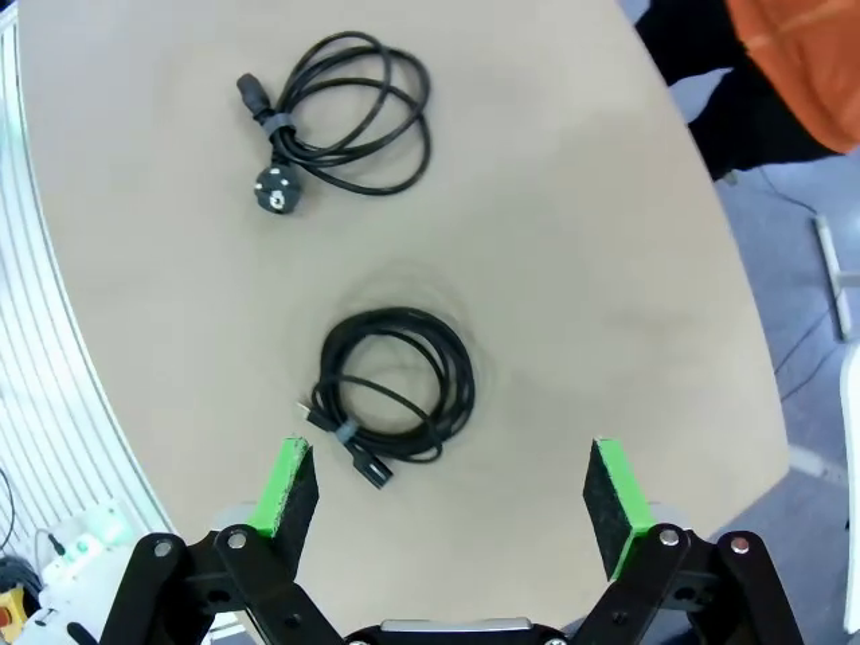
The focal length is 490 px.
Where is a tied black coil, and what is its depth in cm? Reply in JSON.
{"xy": [413, 328], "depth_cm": 37.7}
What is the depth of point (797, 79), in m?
0.459
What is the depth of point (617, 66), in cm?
39.8
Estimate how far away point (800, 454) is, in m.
0.729
